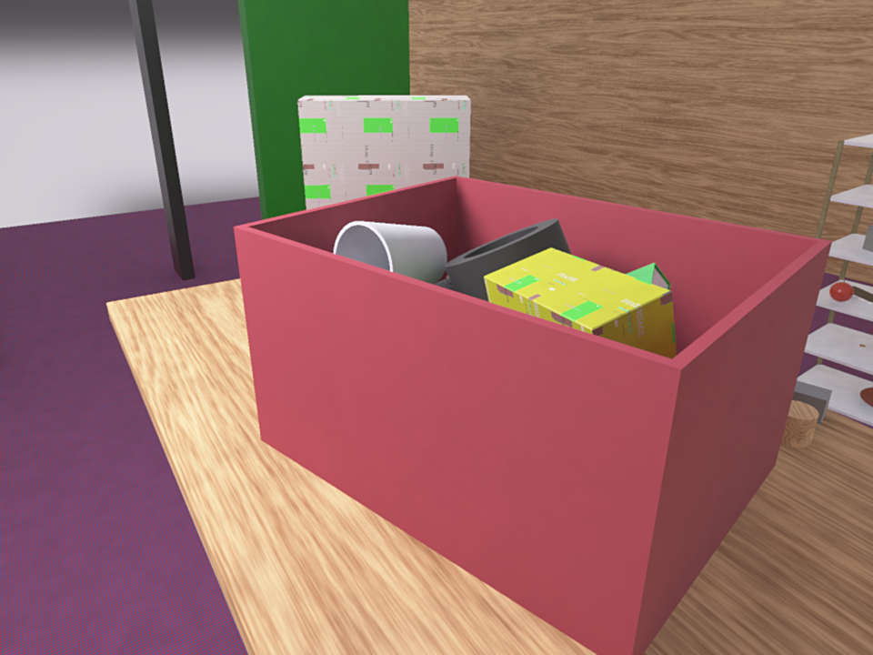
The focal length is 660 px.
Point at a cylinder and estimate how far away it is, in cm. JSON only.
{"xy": [799, 425], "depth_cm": 64.3}
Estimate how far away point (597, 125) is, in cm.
436.7
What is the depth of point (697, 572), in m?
0.493
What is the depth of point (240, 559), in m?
0.514
